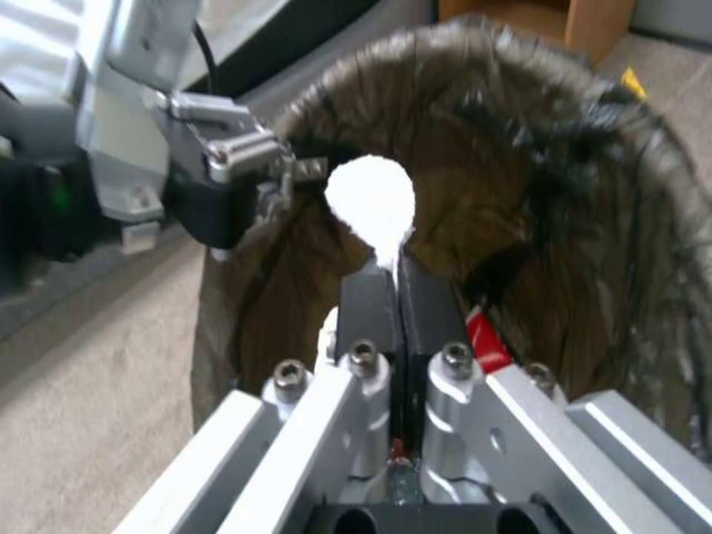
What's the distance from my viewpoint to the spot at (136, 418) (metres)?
roughly 0.665 m
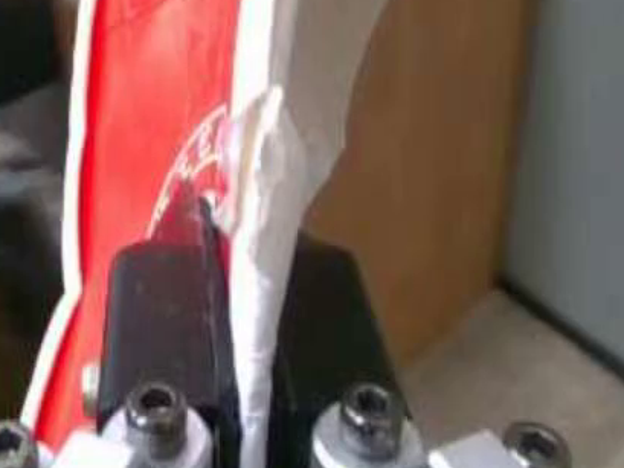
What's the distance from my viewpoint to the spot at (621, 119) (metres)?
roughly 0.688 m
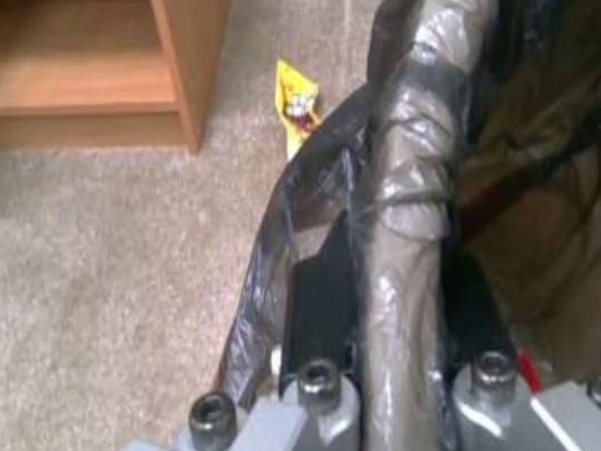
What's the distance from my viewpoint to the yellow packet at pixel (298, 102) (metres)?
roughly 0.715 m
